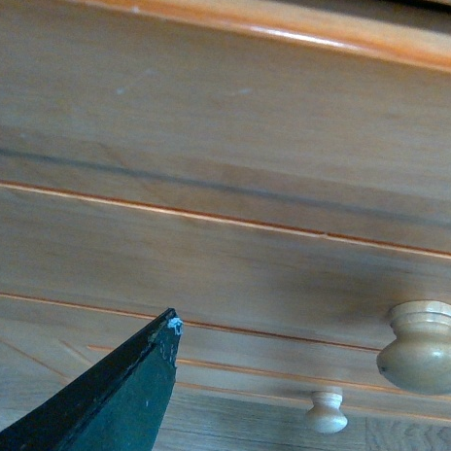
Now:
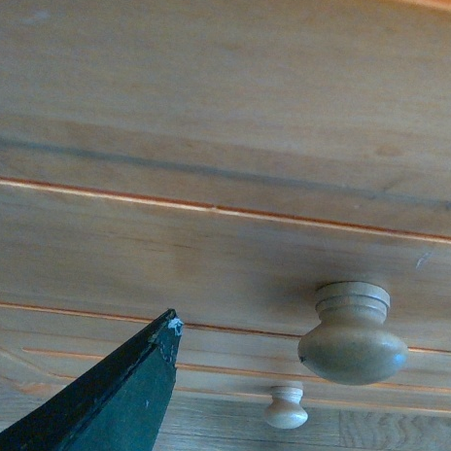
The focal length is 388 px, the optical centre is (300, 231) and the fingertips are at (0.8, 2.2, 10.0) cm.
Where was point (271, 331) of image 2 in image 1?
[334, 342]
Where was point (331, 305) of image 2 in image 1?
[409, 321]
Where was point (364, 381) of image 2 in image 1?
[437, 393]
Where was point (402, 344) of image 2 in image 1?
out of view
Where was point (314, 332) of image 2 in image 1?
[394, 345]
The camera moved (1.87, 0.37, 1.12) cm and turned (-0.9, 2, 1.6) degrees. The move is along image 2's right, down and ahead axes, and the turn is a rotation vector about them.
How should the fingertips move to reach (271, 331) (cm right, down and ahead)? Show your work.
Match in image 1: (334, 342)
Lens distortion: small
With the camera's turn undone = (334, 342) rotated by (0.9, -2, -1.6) degrees = (323, 334)
Disparity in x = 323 - 271 = 52 px
Pixels from centre = 323 - 300 = 23 px
Depth = (focal length * move right - pixels from centre * move ahead) / disparity = (388 * 1.87 - 23 * 1.12) / 52 = (725.56 - 25.76) / 52 = 699.8 / 52 = 13.5 cm
Right of the camera = (x - centre x) * depth / focal length = (271 - 300) * 13.5 / 388 = -1.0 cm
Down from the camera = (y - centre y) * depth / focal length = (331 - 231) * 13.5 / 388 = 3.5 cm
Offset = (right, down, depth) - fingertips = (-1.0, 3.5, 13.5) - (0.8, 2.2, 10.0) = (-1.8, 1.3, 3.5) cm
Between the fingers? no
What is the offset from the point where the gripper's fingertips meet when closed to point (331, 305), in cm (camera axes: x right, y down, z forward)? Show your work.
Match in image 1: (409, 321)
Lens distortion: small
With the camera's turn undone = (409, 321) rotated by (0.9, -2, -1.6) degrees = (397, 311)
Disparity in x = 397 - 331 = 66 px
Pixels from centre = 397 - 300 = 97 px
Depth = (focal length * move right - pixels from centre * move ahead) / disparity = (388 * 1.87 - 97 * 1.12) / 66 = (725.56 - 108.64) / 66 = 616.92 / 66 = 9.3 cm
Right of the camera = (x - centre x) * depth / focal length = (331 - 300) * 9.3 / 388 = 0.7 cm
Down from the camera = (y - centre y) * depth / focal length = (305 - 231) * 9.3 / 388 = 1.8 cm
Offset = (right, down, depth) - fingertips = (0.7, 1.8, 9.3) - (0.8, 2.2, 10.0) = (-0.1, -0.4, -0.7) cm
Between the fingers? yes
